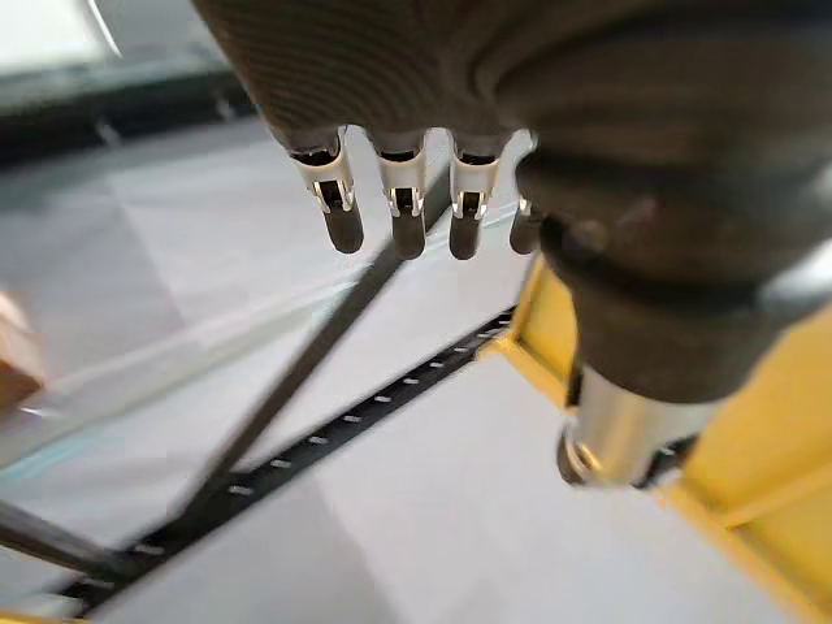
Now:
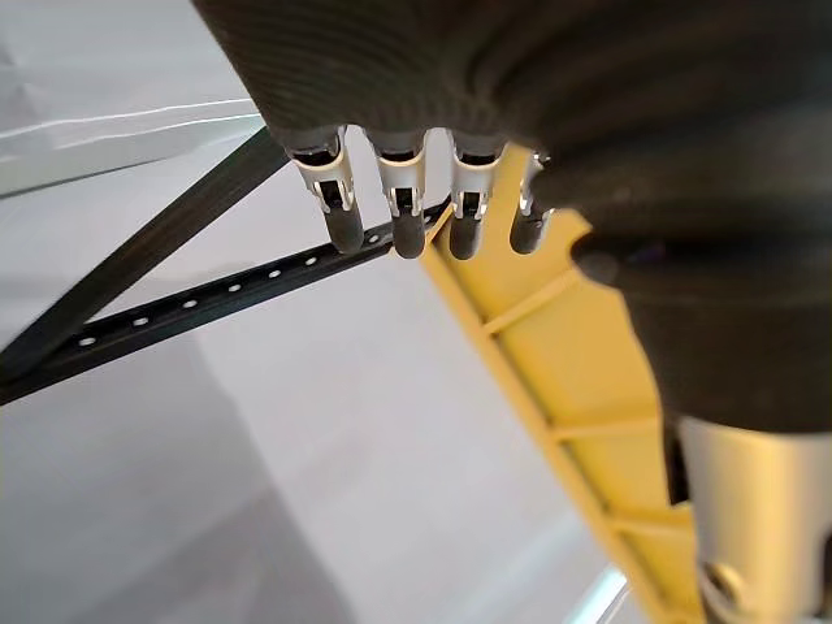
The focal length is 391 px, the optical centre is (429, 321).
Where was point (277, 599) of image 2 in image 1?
out of view
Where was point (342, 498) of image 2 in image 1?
out of view
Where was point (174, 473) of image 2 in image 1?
out of view
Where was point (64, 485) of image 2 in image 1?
out of view
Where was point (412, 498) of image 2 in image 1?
out of view
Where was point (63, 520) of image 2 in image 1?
out of view
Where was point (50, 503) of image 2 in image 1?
out of view
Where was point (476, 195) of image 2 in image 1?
on the gripper
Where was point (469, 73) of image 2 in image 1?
on the gripper
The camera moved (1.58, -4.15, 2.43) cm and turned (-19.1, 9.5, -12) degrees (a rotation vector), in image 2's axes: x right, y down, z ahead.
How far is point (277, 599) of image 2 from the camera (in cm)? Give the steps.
Same point in image 1: out of view, so can't triangulate
Depth by eye ≈ 66.6 cm
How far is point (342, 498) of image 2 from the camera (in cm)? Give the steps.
Same point in image 1: out of view, so can't triangulate
Depth by eye ≈ 76.4 cm
